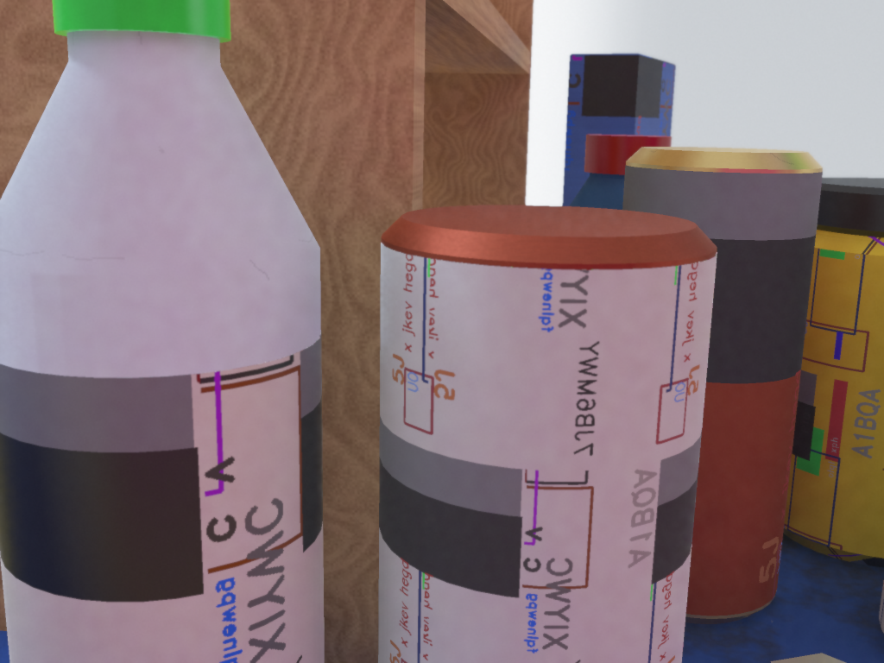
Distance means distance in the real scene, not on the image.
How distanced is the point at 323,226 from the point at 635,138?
0.464 feet

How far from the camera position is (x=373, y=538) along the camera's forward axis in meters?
0.237

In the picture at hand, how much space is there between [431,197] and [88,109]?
0.533 metres

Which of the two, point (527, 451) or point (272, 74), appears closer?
point (527, 451)

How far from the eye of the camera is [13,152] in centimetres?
22.8

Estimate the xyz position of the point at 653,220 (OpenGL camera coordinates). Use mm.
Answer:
(42, 22, -187)

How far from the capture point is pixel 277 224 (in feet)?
0.536

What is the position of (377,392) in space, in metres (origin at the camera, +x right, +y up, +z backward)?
(-0.016, -0.015, -0.228)

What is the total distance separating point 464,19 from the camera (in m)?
0.297

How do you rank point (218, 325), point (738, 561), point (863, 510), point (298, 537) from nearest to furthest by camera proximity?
point (218, 325)
point (298, 537)
point (738, 561)
point (863, 510)

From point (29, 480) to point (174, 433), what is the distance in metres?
0.027

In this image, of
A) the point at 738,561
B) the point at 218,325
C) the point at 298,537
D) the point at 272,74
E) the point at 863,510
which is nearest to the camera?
the point at 218,325

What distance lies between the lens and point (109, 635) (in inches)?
6.28

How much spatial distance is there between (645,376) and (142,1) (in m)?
0.105

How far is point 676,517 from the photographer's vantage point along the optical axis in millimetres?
177

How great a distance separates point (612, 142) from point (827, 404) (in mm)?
112

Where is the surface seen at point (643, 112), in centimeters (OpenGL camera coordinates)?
(10.4, 11.3, -48.4)

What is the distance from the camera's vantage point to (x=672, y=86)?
541 mm

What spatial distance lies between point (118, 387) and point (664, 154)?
0.160m

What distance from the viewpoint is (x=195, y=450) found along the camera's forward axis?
0.509ft

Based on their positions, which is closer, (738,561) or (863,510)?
(738,561)

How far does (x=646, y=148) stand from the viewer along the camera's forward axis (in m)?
0.259
